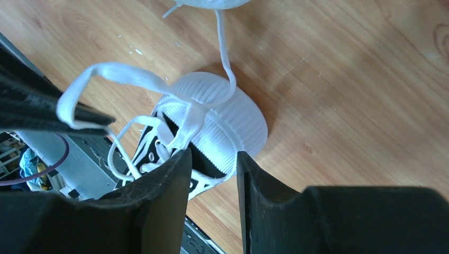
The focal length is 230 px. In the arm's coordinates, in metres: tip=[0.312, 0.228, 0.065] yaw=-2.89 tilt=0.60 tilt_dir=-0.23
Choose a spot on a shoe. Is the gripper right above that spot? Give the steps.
Shoe: at (205, 118)
Where the gripper would land: (222, 143)
Error right in the image: about -0.012 m
Error up in the image: about 0.018 m
Image right, in the arm's axes = (cos(yaw), sin(yaw)) = (cos(-2.89), sin(-2.89)) = (-0.969, -0.249)
Image up, in the arm's axes = (-sin(yaw), cos(yaw)) = (0.249, -0.969)
Move = error right * image right + error up * image up = -0.012 * (-0.969, -0.249) + 0.018 * (0.249, -0.969) = (0.016, -0.014) m
Target = tip + move = (0.312, 0.228) + (0.016, -0.014) = (0.328, 0.214) m
Length of the move = sqrt(0.016^2 + (-0.014)^2) = 0.021 m
Lined up (within 0.02 m)? 0.021 >= 0.02, so no
